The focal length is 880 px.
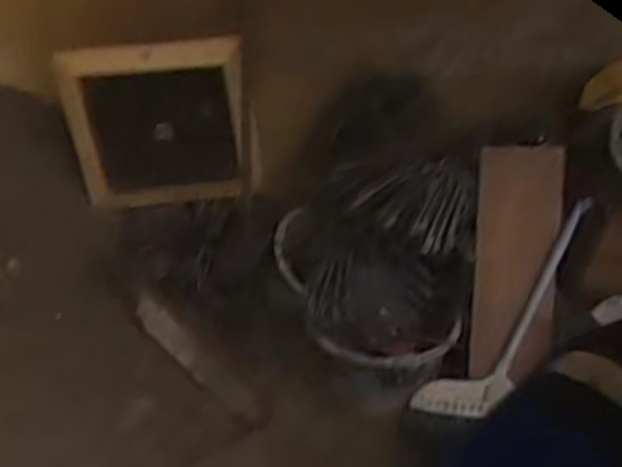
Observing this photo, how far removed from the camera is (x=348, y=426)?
5.612 ft

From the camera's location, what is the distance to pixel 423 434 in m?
1.742

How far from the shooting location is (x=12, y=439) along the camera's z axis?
1649 mm

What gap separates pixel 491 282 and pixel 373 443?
0.391 metres

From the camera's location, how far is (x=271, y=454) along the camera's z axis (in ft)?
5.540

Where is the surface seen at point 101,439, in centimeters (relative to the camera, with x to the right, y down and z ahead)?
(-40.3, 39.6, 167.6)

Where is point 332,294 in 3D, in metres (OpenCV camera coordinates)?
(0.041, 0.116, 1.687)

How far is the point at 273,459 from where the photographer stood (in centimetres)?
169.2

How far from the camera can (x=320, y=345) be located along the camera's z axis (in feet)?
5.487

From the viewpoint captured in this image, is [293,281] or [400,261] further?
[293,281]

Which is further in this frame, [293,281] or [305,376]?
[293,281]

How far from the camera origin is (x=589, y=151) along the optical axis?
5.476ft

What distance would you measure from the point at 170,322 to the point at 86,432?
269mm

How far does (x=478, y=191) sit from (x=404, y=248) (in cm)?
17.8

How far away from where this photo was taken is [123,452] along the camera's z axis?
167.5 cm

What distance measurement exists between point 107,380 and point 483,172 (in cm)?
83.1

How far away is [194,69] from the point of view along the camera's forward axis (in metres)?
1.699

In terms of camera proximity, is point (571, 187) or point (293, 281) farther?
point (293, 281)

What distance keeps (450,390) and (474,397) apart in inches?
1.99

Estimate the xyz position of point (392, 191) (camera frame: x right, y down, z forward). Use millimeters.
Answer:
(154, -80, 1664)

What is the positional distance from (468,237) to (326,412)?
1.433 ft
